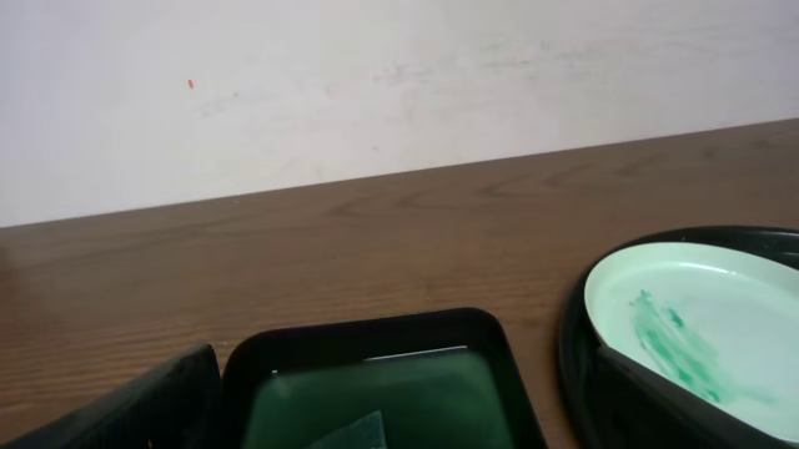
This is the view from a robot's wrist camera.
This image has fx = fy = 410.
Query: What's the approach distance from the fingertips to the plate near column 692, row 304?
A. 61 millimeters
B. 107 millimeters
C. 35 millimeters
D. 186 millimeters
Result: D.
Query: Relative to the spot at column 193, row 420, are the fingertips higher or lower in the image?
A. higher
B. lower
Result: A.
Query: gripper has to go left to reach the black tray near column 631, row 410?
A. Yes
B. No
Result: B.
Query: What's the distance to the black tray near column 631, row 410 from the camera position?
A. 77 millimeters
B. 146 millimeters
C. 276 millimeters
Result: A.
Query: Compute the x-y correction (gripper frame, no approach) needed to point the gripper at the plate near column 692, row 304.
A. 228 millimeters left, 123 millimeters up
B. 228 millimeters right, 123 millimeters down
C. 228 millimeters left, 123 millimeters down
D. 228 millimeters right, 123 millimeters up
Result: B.
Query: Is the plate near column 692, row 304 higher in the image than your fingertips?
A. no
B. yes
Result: B.
